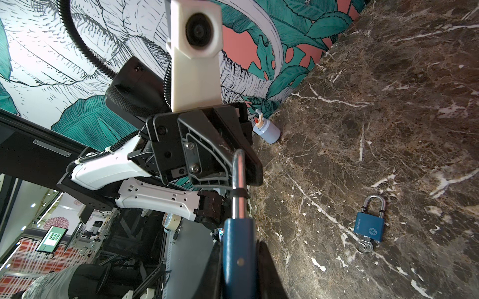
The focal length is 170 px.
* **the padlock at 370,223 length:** 73mm.
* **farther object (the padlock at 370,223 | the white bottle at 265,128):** The white bottle.
